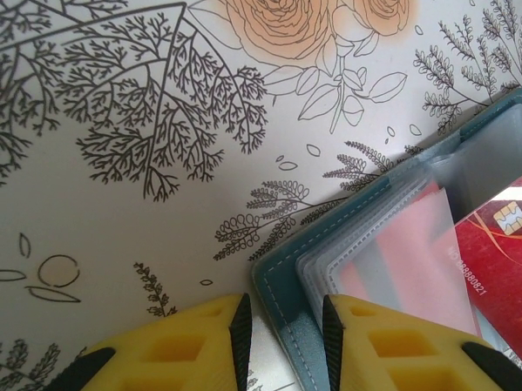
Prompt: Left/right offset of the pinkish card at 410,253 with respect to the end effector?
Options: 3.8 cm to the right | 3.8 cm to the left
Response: 3.8 cm to the right

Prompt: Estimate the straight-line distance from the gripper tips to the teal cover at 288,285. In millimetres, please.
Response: 7 mm.

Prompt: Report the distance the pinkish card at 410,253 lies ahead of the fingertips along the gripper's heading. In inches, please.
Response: 0.7 in.

